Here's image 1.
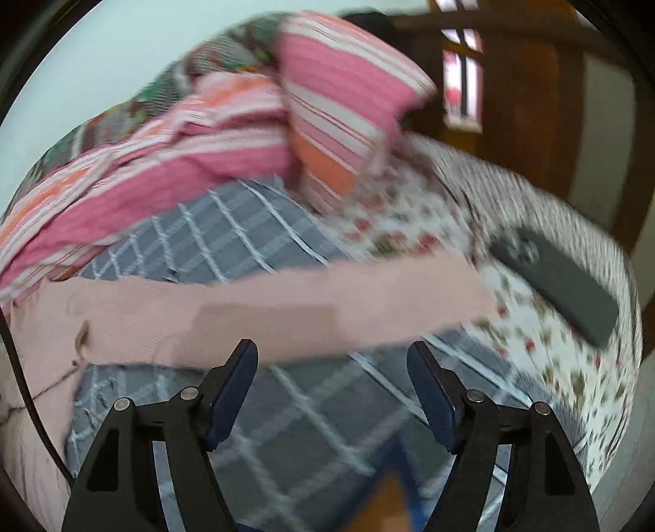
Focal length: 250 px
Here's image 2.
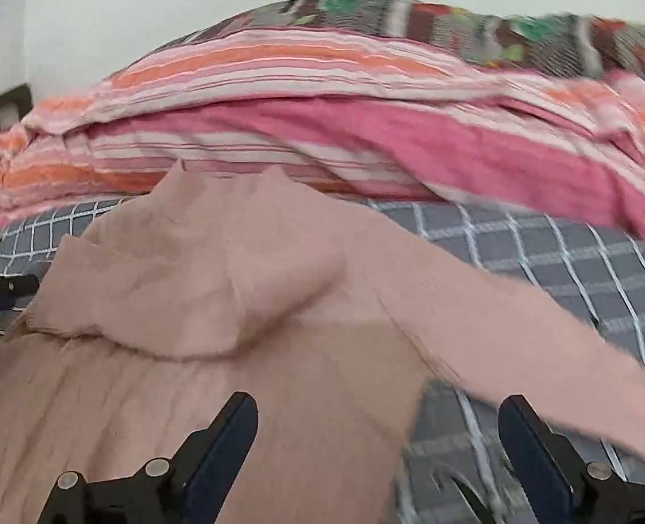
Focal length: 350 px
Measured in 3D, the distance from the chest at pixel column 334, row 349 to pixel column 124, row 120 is 42.2 cm.
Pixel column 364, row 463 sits 14.1 cm from the camera.
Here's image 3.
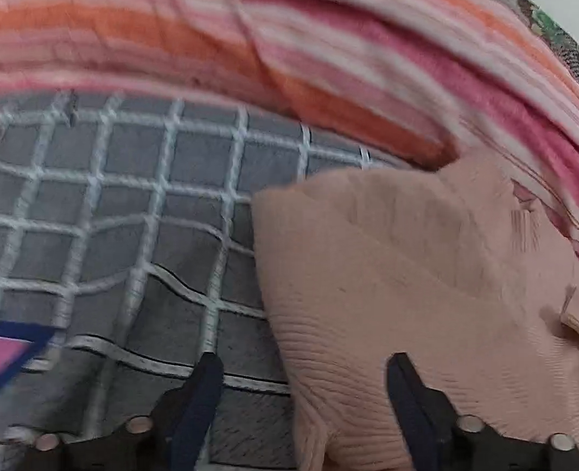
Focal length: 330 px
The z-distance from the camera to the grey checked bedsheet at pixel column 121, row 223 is 15.7 cm.
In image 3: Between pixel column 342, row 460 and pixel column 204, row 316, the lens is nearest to pixel column 342, row 460.
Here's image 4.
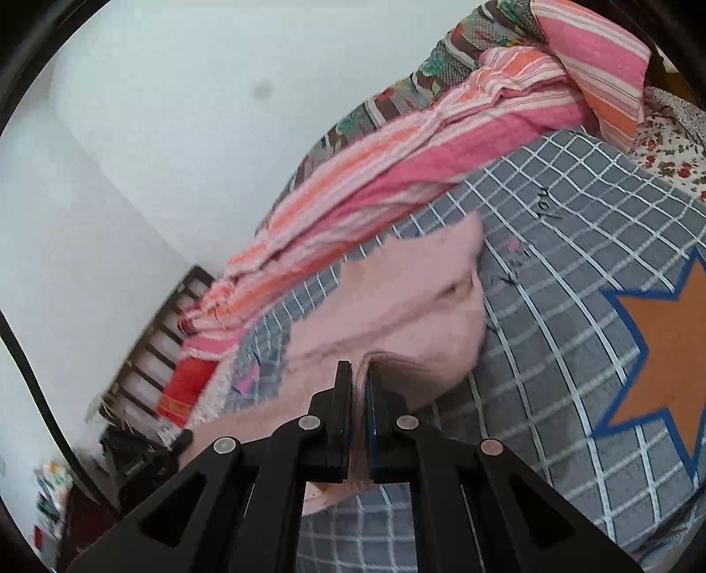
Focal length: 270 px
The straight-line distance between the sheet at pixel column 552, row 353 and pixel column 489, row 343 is 6.7 cm.
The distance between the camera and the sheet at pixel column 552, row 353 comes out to 18.0 cm.
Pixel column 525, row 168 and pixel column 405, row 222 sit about 25.5 cm from each other.
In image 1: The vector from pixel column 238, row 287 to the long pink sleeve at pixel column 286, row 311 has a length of 5.5 cm.
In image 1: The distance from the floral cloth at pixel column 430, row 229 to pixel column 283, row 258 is 14.5 cm.
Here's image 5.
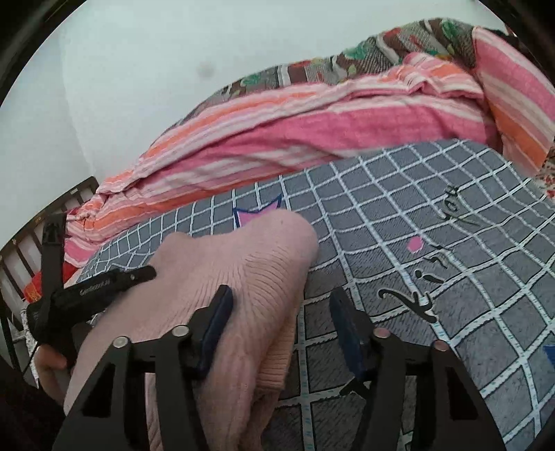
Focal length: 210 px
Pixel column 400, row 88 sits 26.0 cm from the camera.
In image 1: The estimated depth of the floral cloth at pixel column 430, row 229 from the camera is 23.2 cm.
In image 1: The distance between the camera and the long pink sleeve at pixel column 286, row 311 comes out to 17.7 cm.
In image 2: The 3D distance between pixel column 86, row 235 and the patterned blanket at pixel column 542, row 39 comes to 61.7 cm.
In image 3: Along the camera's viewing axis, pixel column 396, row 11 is 20.6 cm out.
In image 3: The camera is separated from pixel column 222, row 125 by 19.7 cm.
